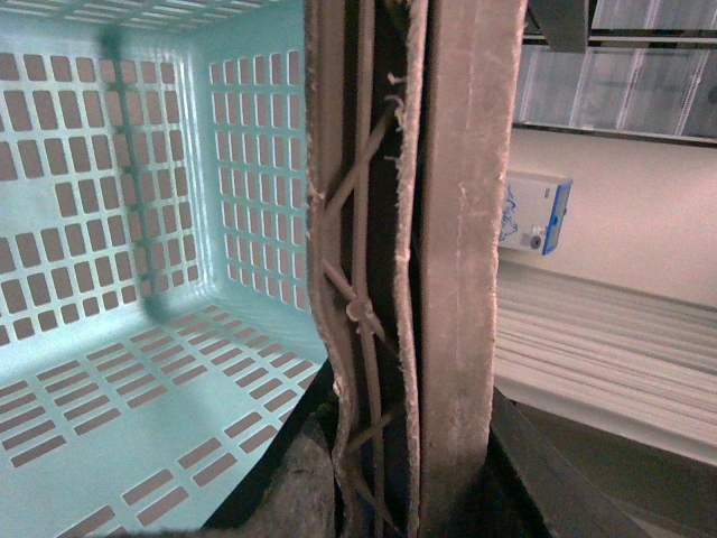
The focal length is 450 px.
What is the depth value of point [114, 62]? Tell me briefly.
The camera is 29.2cm from point [114, 62].
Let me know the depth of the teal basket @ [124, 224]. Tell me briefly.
It's 32.7cm away.
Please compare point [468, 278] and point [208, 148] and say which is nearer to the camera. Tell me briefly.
Point [468, 278], by the look of it.
